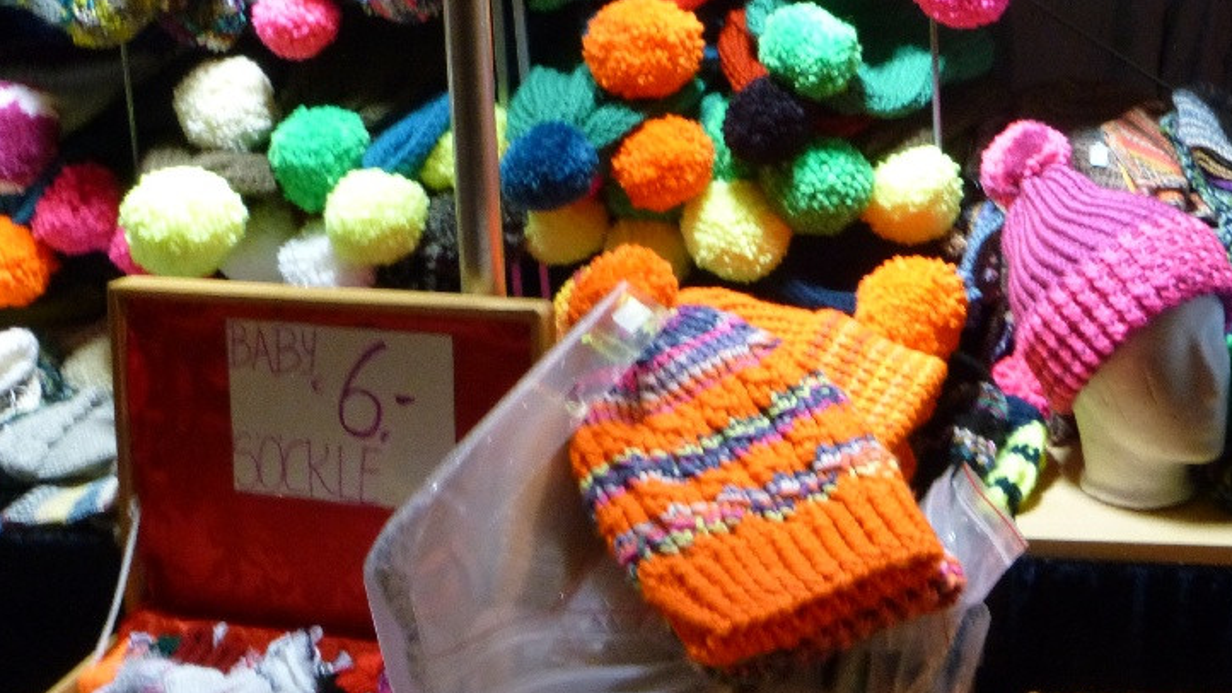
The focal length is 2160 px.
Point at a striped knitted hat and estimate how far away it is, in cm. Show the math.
Position in the image: (753, 499)
Endpoints: (620, 376), (889, 623)
Apparent span = sqrt((889 - 620)^2 + (623 - 376)^2) = 365 px
Physical span: about 27.3 cm
Distance = focal length * physical span / apparent span = 2160 * 27.3 / 365 = 161.6 cm
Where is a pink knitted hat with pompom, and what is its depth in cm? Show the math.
Position in the image: (1091, 258)
Endpoints: (993, 140), (1142, 325)
Apparent span = sqrt((1142 - 993)^2 + (325 - 140)^2) = 238 px
Physical span: about 19.6 cm
Distance = focal length * physical span / apparent span = 2160 * 19.6 / 238 = 177.9 cm
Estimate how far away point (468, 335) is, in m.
1.66
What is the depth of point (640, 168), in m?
1.98
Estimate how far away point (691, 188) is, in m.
2.00
